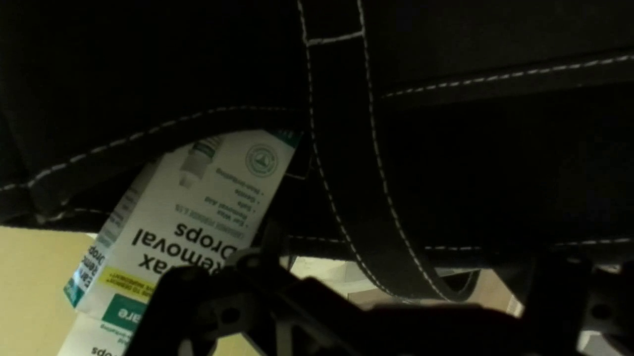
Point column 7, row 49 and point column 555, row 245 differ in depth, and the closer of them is point column 7, row 49.
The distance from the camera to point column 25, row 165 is 11 cm.
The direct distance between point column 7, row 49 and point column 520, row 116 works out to 18 cm.
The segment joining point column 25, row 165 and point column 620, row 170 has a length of 22 cm.
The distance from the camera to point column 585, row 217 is 15 cm.
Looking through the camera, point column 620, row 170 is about 15 cm away.
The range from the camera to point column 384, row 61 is 14 cm.
